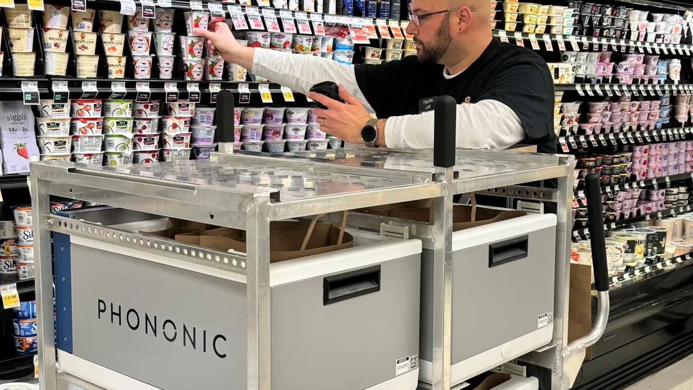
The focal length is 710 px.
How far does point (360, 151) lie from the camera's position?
73.4 inches

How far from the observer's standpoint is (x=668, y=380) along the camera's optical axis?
3.95m

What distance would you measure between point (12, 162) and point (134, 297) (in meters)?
1.65

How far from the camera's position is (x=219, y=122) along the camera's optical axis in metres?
1.68

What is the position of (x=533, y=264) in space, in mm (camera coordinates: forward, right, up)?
(1479, 388, -145)

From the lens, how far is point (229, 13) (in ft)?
9.54

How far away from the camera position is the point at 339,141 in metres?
3.52

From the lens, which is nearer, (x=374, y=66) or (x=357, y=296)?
(x=357, y=296)

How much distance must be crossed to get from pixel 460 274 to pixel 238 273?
458 millimetres

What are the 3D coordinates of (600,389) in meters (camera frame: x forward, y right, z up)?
(3.70, 1.32, -1.01)

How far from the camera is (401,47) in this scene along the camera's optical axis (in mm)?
3656

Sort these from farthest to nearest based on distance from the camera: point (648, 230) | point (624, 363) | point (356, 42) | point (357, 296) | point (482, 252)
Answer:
1. point (648, 230)
2. point (624, 363)
3. point (356, 42)
4. point (482, 252)
5. point (357, 296)

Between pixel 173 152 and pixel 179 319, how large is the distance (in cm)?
194

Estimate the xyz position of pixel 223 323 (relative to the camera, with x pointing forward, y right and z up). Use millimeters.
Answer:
(1042, -179, -187)

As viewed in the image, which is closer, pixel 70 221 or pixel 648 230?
pixel 70 221

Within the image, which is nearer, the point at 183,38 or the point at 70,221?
the point at 70,221

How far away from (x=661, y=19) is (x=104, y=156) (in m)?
4.18

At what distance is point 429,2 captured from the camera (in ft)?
7.41

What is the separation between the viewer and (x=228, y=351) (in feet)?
3.41

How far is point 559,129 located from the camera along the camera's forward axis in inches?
179

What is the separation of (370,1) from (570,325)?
214 cm

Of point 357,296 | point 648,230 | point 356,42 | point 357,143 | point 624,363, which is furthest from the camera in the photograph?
point 648,230

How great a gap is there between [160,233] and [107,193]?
0.55 feet
